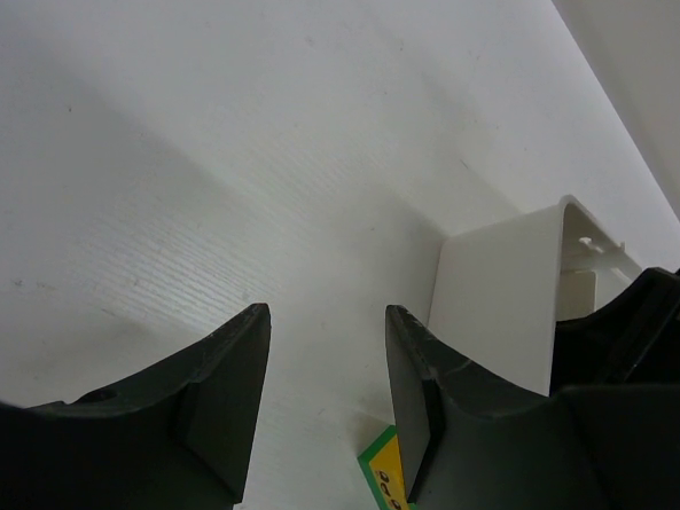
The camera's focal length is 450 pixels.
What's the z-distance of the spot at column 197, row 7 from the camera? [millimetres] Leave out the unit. 220
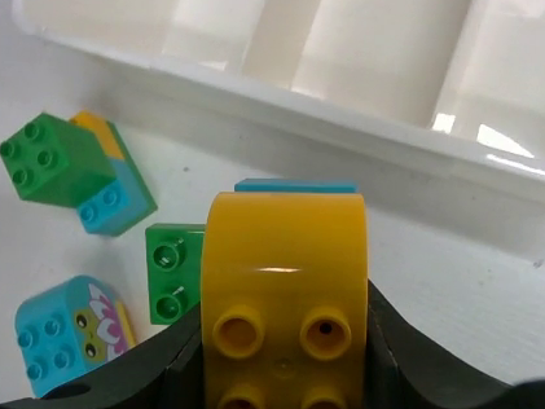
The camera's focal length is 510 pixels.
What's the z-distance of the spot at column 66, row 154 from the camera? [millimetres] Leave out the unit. 252
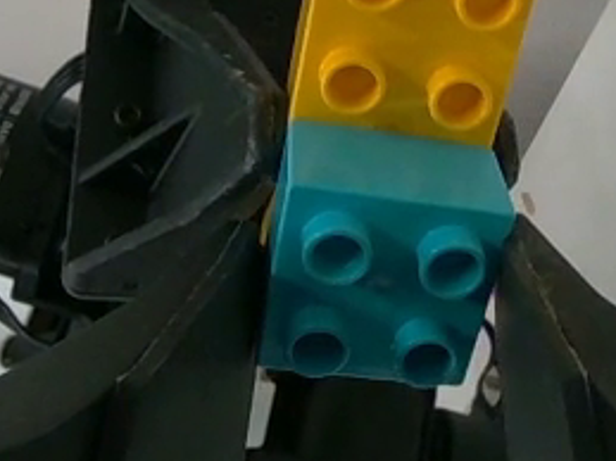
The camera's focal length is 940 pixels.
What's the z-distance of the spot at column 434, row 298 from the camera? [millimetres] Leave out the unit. 133
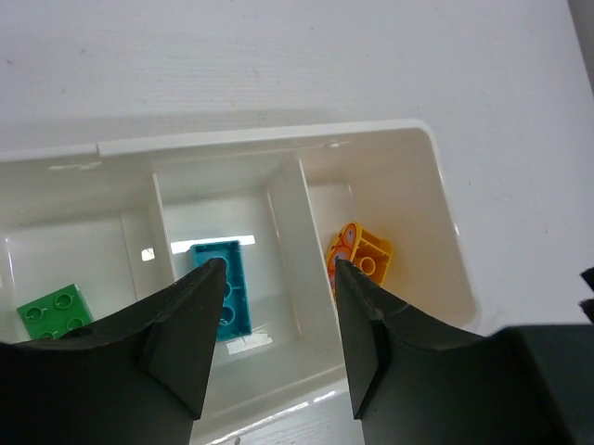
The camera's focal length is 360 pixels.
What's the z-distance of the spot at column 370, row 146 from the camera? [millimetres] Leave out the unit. 248
